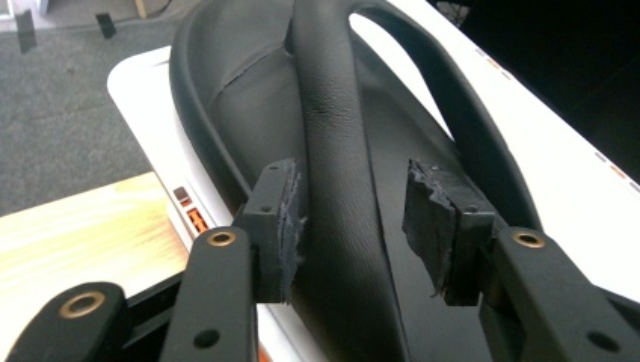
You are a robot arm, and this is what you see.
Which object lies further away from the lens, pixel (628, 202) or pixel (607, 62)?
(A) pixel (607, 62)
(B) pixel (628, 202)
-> A
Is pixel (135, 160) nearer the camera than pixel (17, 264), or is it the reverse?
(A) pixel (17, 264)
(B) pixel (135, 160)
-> A
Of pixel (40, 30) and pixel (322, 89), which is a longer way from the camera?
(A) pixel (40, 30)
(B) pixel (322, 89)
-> A
